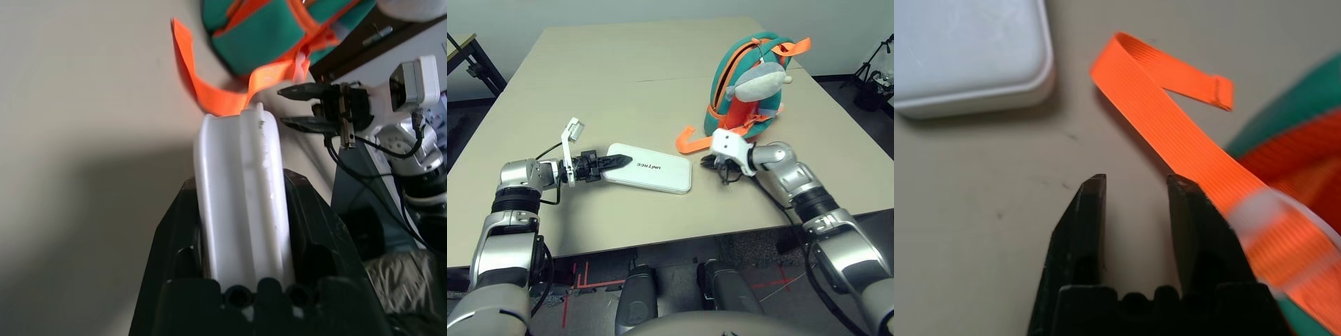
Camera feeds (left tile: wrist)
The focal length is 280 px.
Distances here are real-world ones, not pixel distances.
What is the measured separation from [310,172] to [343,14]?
198 mm

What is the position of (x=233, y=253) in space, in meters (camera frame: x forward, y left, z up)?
(0.082, -0.002, -0.025)

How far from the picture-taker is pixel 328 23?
0.965 feet

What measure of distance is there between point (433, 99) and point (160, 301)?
0.994 ft

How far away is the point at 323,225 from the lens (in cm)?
8.2

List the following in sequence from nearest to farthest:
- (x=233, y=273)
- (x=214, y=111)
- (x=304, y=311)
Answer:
(x=304, y=311)
(x=233, y=273)
(x=214, y=111)

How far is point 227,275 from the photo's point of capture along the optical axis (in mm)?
82

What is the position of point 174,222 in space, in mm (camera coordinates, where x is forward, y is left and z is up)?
(85, 16, -16)

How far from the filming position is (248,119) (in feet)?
0.29

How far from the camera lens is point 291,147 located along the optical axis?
14.79 inches

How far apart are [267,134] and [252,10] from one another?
259mm

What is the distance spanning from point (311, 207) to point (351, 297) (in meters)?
0.03

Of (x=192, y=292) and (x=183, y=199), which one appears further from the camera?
(x=183, y=199)

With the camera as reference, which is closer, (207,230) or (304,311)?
(304,311)

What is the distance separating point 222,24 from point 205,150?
0.28m

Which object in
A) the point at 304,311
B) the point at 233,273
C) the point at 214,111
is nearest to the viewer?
the point at 304,311

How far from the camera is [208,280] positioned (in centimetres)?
6.5

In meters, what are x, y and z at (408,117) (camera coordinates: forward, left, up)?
(0.299, -0.199, 0.056)

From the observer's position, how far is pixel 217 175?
88 mm

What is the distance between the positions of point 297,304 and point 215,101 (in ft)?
0.71

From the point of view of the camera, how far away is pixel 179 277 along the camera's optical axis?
72 millimetres

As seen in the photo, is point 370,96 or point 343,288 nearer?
point 343,288

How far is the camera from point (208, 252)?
0.08 m
